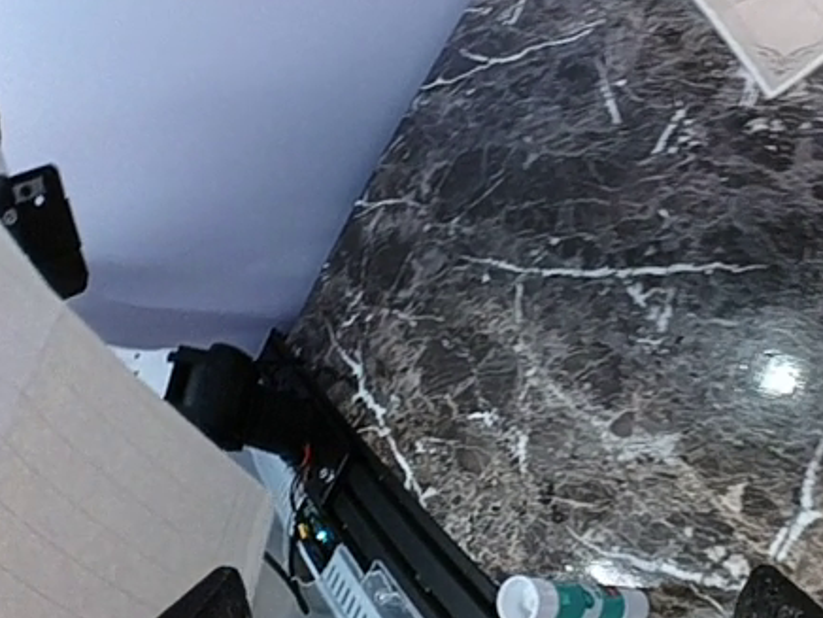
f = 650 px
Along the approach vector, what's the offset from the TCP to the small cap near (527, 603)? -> 0.104 metres.
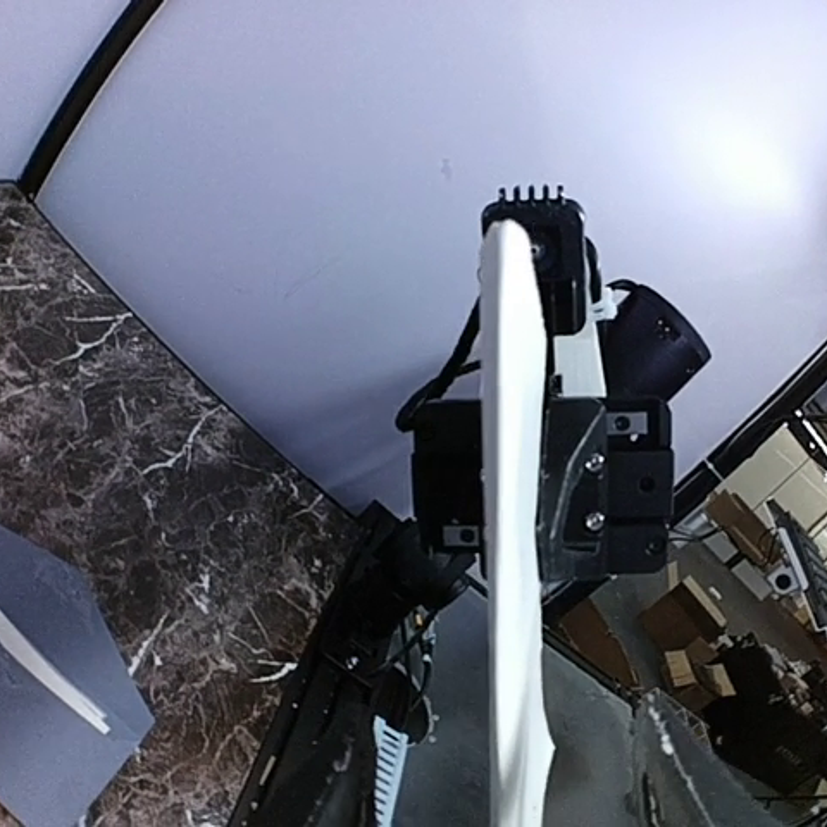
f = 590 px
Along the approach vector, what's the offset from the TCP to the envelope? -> 0.103 metres.
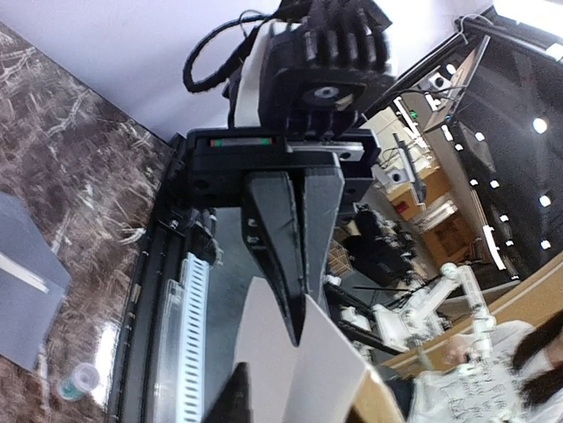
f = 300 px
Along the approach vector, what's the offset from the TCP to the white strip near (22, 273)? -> 0.137 metres.
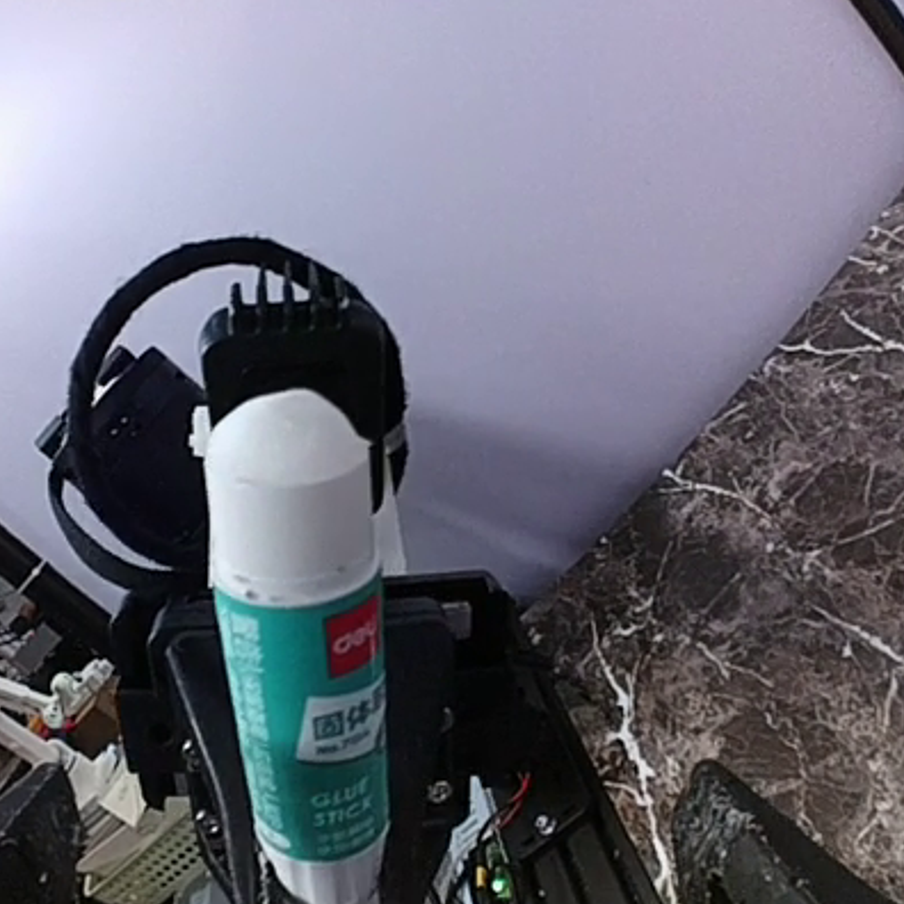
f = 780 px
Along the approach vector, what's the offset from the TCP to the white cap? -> 0.018 metres.
